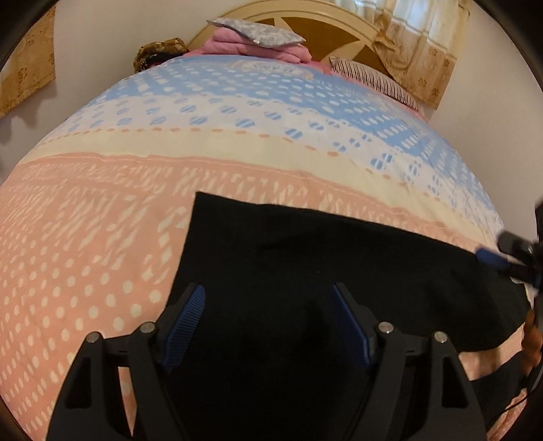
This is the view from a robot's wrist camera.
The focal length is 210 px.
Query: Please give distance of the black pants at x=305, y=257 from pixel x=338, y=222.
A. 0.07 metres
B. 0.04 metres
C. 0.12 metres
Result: B
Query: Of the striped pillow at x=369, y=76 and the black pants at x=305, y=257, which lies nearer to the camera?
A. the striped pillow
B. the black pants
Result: B
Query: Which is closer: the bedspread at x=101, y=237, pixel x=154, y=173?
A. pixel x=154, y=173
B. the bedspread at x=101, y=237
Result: B
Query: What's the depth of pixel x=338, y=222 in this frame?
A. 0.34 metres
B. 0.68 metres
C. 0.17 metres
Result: C
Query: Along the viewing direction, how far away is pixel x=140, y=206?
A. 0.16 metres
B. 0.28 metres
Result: A
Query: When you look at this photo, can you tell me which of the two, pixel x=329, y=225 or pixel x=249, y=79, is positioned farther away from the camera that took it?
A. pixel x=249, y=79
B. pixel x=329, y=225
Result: A
